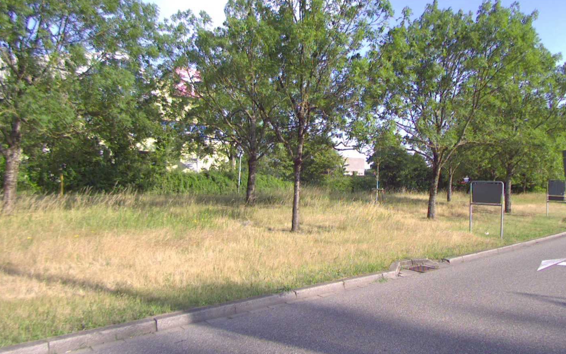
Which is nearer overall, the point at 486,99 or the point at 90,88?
the point at 90,88

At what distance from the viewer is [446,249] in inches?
357

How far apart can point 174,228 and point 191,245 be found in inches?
71.2

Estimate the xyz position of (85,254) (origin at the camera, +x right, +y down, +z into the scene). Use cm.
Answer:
(-387, 147, 790)

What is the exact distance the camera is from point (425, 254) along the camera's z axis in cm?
854

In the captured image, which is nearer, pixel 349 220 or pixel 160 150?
pixel 349 220

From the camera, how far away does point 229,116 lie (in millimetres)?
21564

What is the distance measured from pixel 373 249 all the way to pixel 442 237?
2.98 metres

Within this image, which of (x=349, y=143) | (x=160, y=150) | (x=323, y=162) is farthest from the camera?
(x=323, y=162)

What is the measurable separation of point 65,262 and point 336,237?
21.6 feet

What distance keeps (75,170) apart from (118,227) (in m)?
18.0

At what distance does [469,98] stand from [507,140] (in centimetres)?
280

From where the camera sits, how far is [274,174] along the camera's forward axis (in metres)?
38.1

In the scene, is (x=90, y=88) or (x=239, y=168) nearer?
(x=90, y=88)

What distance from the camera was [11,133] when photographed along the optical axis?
13.4 meters

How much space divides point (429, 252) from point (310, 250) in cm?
269

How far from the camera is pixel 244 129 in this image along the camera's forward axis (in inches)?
760

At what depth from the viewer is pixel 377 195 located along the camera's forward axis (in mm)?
25909

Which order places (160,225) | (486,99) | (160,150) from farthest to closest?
(160,150)
(486,99)
(160,225)

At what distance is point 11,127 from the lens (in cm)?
1347

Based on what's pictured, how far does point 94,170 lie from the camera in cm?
2715

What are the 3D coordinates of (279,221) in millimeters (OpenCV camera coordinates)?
(-119, 1622, 15021)

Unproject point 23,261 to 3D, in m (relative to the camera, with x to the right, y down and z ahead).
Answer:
(-4.54, 1.43, 7.08)
